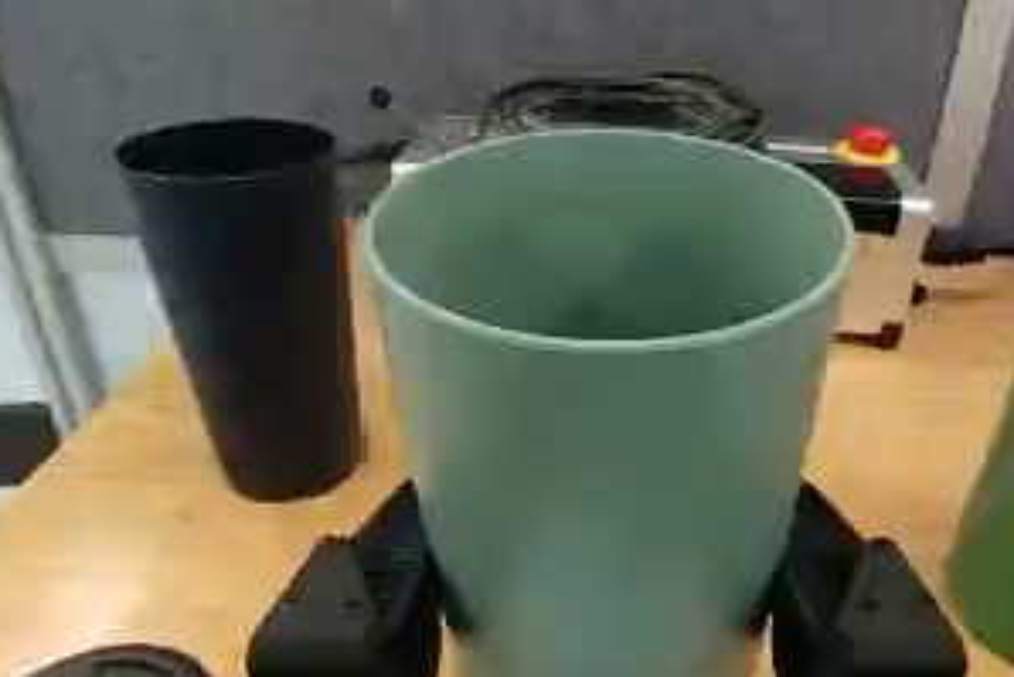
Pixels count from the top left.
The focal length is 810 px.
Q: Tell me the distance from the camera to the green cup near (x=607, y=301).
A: Measured from the camera, the green cup near (x=607, y=301) is 17.7 cm away.
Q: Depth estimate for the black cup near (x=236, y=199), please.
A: From the viewpoint of this photo, the black cup near (x=236, y=199) is 31.1 cm away.
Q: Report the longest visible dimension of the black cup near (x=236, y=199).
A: Judging from the image, the black cup near (x=236, y=199) is about 17.7 cm long.
